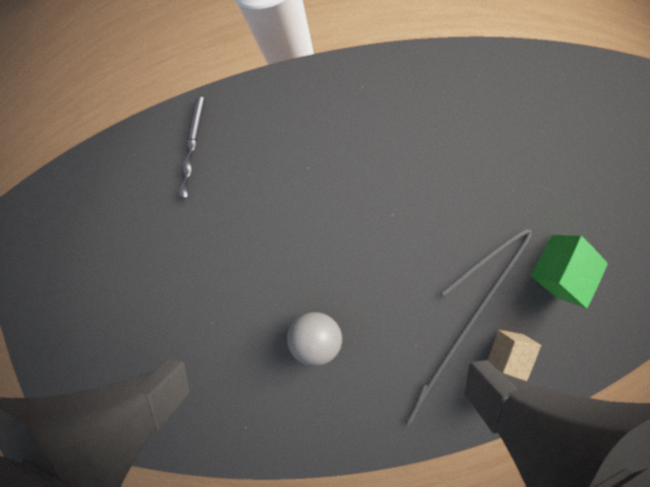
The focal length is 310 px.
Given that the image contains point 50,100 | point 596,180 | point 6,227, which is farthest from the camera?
point 50,100

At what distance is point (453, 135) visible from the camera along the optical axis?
319 mm

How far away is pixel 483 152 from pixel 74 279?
1.955 ft

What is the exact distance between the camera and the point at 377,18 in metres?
0.993

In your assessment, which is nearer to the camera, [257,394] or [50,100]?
[257,394]

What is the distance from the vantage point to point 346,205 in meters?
0.331

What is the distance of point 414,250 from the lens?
32.8 cm

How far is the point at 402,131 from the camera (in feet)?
1.060

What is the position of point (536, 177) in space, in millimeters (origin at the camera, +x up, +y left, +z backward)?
(82, -262, -313)

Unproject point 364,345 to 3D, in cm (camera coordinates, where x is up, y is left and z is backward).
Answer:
(-11.6, -4.5, -33.6)

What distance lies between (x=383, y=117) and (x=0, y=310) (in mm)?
825

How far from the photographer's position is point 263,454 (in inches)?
13.86

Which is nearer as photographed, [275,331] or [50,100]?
[275,331]

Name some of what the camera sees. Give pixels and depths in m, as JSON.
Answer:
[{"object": "cube", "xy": [570, 269], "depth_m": 0.257}, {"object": "ball", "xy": [314, 339], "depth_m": 0.283}, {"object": "box", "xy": [514, 354], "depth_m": 0.281}]

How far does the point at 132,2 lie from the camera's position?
1062 mm

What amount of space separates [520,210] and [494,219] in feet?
0.132

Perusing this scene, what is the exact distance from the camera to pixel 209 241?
343 millimetres

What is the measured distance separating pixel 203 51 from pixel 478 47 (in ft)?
3.803
